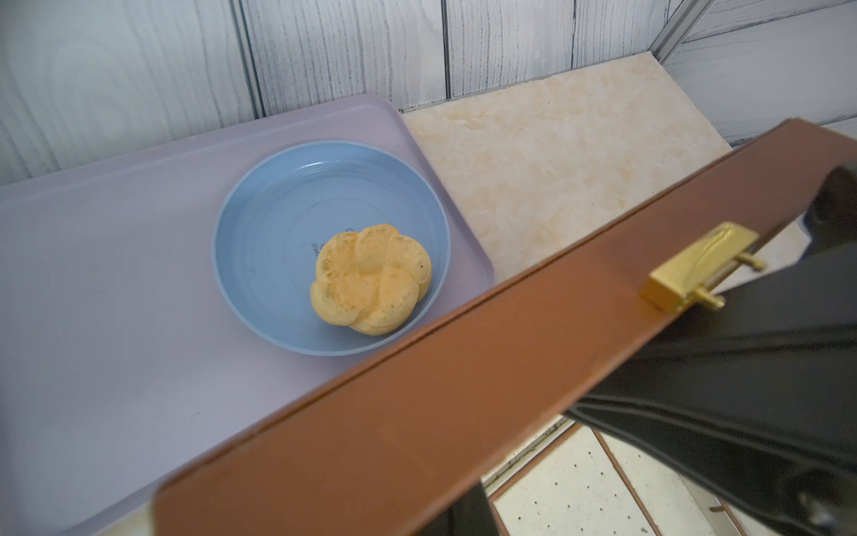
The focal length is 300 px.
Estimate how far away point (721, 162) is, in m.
0.11
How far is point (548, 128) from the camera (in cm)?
39.7
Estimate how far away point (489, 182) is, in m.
0.35
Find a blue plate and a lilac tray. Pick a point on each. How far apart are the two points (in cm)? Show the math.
Blue plate: pixel (326, 188), depth ≈ 29.3 cm
Lilac tray: pixel (135, 371), depth ≈ 21.9 cm
Offset across the image ≈ 18.4 cm
Depth offset = 29.3 − 21.9 = 7.4 cm
Total distance = √(offset across the image² + depth offset²) = √(18.4² + 7.4²) = 19.8 cm
